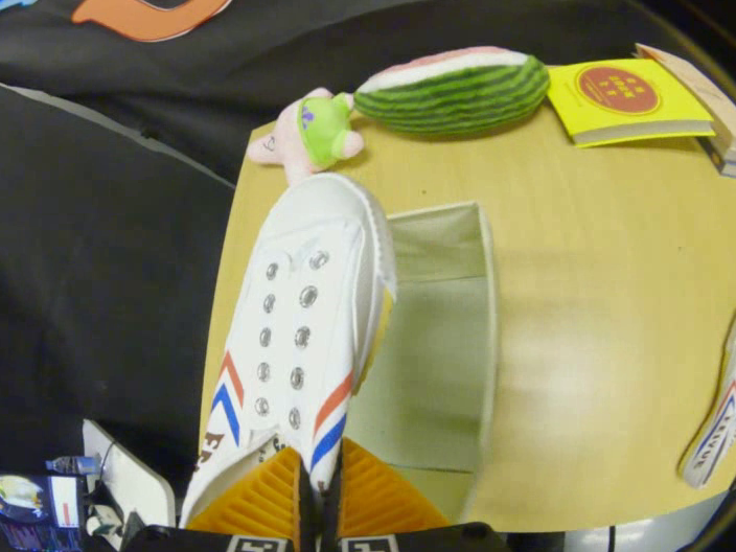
Between the surface at column 516, row 398 and the surface at column 102, row 95, the more distant from the lens is the surface at column 102, row 95.
Between the watermelon cushion @ column 456, row 89 and the surface at column 397, row 143, the more distant from the lens is the surface at column 397, row 143.
Between the plush toy @ column 309, row 133 and the surface at column 426, row 395, the more distant from the lens is the plush toy @ column 309, row 133.
Between the surface at column 423, row 261 and the surface at column 234, row 179, the more distant from the lens is the surface at column 234, row 179.
In this image, the depth of the surface at column 200, row 281 is roughly 0.953 meters.
The distance from the plush toy @ column 309, row 133 to the watermelon cushion @ column 456, row 89 is 0.225 meters.
